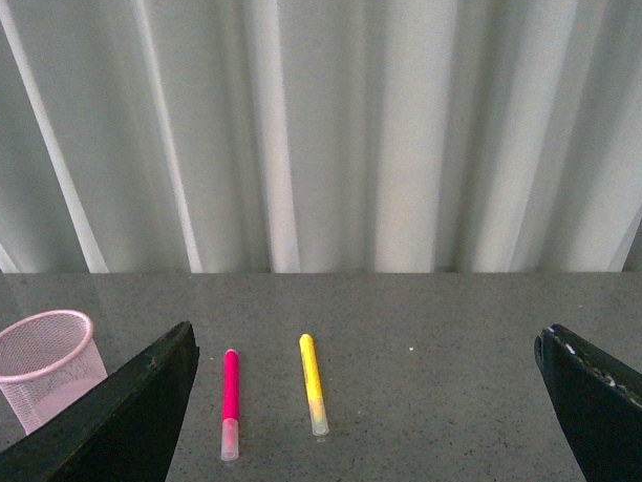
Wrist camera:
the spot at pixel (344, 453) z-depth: 38.5 cm
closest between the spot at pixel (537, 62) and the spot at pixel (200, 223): The spot at pixel (537, 62)
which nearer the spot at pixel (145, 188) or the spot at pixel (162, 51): The spot at pixel (162, 51)
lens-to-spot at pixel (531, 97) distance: 50.4 cm
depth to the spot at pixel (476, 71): 54.2 cm
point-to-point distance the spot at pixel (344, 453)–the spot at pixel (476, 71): 48.2 cm
